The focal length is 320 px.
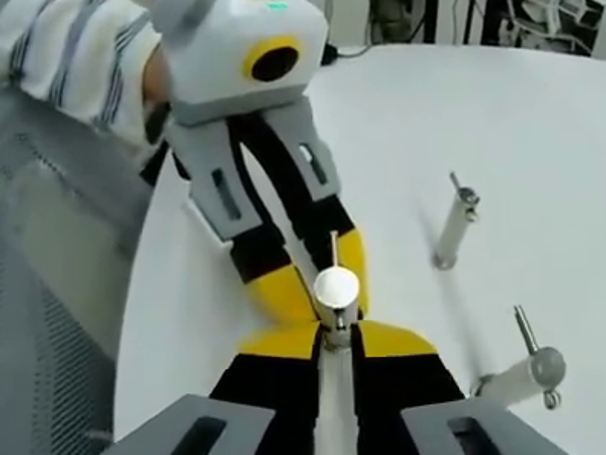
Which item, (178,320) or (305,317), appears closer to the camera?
(305,317)

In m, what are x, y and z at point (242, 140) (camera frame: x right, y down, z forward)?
(-0.036, -0.050, 0.182)

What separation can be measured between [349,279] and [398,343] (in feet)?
0.129

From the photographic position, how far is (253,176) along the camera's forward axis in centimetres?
27.7

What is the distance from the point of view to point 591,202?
0.215 metres

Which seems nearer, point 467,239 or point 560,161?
point 467,239

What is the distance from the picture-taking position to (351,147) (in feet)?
0.954

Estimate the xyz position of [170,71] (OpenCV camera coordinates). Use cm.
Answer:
(-6.0, -6.7, 12.3)

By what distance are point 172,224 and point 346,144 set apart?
172 mm

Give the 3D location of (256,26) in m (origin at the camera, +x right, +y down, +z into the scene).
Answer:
(-0.019, -0.076, 0.106)

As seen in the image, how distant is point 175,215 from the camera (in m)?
0.257

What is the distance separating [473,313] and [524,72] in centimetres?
42.7

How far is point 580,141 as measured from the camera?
0.882ft

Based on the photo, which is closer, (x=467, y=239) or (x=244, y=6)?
(x=244, y=6)

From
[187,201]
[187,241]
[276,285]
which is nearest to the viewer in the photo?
[276,285]

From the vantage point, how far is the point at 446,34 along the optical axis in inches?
63.04

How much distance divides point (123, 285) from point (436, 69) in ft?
1.484

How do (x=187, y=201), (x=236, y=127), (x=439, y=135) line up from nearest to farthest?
(x=236, y=127) < (x=187, y=201) < (x=439, y=135)

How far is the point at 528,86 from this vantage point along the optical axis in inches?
13.78

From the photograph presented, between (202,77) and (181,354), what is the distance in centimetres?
15.9

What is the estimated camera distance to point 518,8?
1415 millimetres

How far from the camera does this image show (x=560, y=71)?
0.386 metres

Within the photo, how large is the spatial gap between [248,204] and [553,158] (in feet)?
1.004
